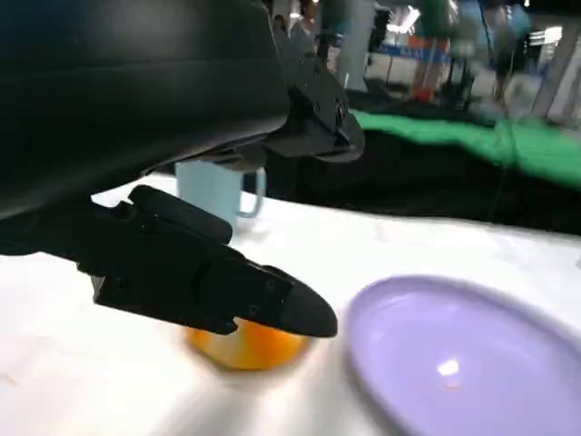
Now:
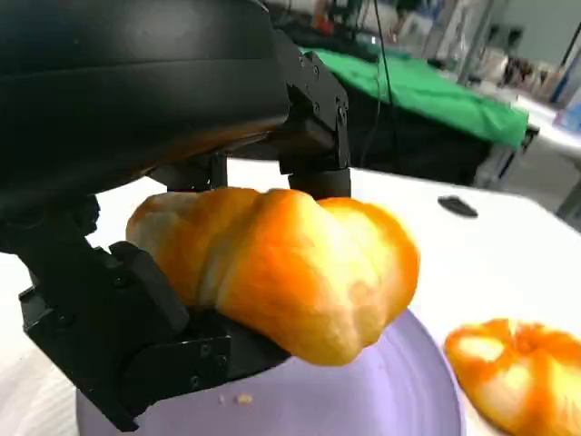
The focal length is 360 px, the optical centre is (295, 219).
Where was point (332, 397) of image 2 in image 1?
[522, 397]
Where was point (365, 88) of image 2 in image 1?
[488, 154]
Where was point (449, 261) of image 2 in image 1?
out of view
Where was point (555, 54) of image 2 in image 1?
out of view
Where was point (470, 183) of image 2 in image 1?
out of view
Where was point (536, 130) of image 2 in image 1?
out of view
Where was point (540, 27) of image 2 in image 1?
out of view
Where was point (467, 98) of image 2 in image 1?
out of view
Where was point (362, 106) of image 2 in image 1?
[488, 169]
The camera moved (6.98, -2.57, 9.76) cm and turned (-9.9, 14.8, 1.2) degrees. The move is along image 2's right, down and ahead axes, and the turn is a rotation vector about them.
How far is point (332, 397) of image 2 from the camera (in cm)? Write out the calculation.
Match in image 1: (522, 397)
Lens distortion: small
Without the rotation = (522, 397) rotated by (9.9, -14.8, -1.2) degrees = (401, 307)
Parallax in y = 307 - 397 = -90 px
Pixels from centre = 307 - 219 = 88 px
Depth = (focal length × move down - pixels from centre × move ahead) / parallax = (360 × (-2.57) - 88 × 9.76) / (-90) = (-925.2 - 858.88) / (-90) = -1784.08 / (-90) = 19.8 cm
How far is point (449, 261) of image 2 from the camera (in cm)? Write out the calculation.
Match in image 1: out of view, so can't triangulate
Depth by eye ≈ 37.5 cm
